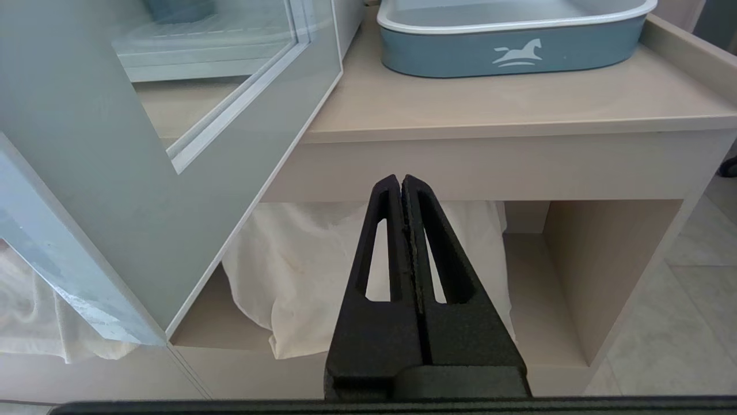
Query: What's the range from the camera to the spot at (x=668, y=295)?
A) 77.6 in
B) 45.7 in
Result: B
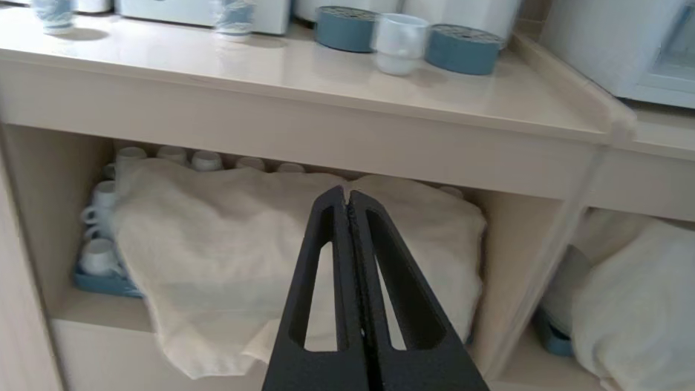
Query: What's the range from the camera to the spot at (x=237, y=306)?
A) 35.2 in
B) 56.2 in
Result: A
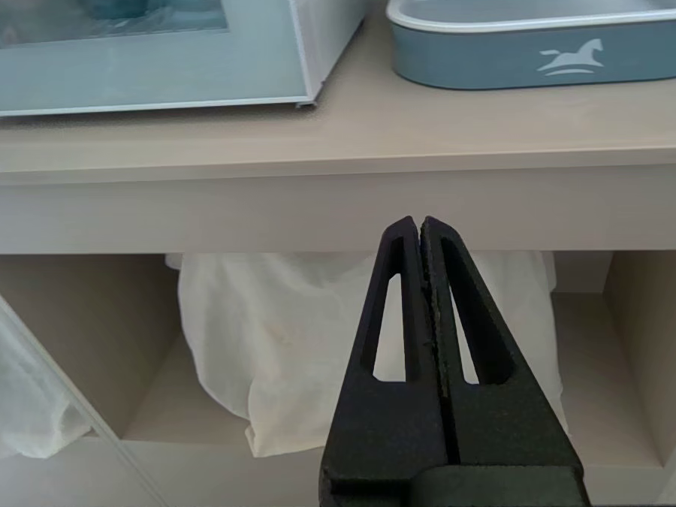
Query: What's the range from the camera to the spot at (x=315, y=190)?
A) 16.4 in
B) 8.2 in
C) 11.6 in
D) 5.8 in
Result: A
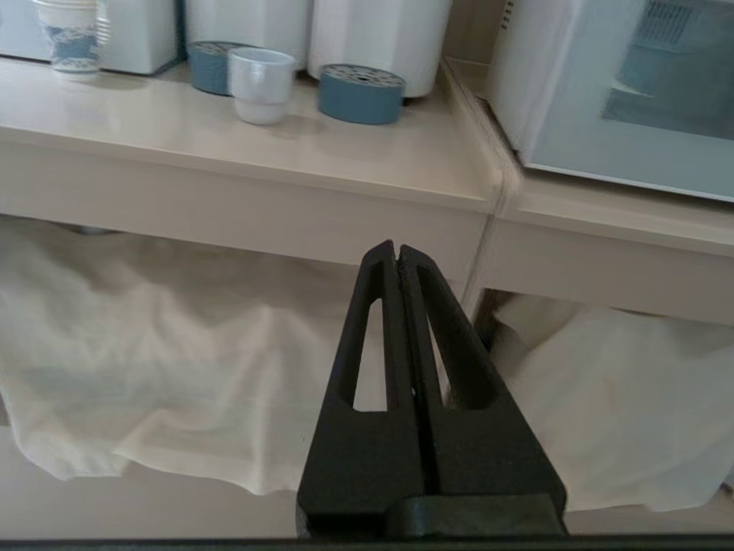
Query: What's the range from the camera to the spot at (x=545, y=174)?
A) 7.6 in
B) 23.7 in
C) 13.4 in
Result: B
